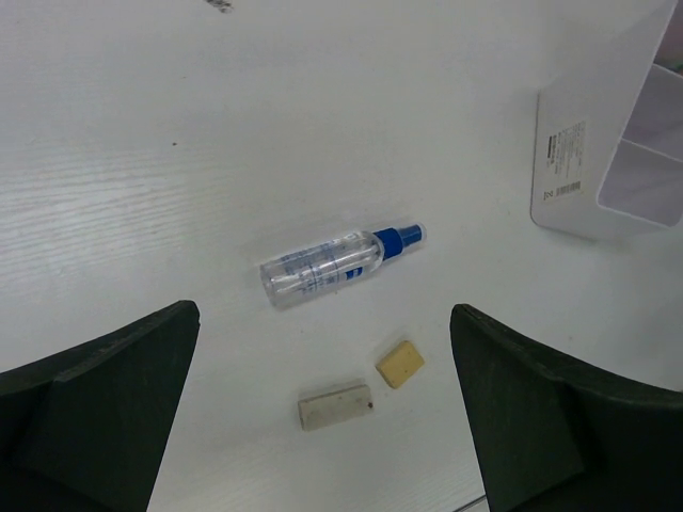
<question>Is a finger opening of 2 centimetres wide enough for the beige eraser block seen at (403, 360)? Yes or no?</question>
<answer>No.</answer>
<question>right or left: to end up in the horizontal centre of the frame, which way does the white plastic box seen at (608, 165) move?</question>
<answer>Left.</answer>
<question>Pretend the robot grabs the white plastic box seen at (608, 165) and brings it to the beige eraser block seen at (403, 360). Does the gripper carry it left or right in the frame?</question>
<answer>Left.</answer>
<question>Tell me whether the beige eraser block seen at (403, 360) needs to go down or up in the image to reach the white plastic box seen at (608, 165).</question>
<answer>Up.</answer>
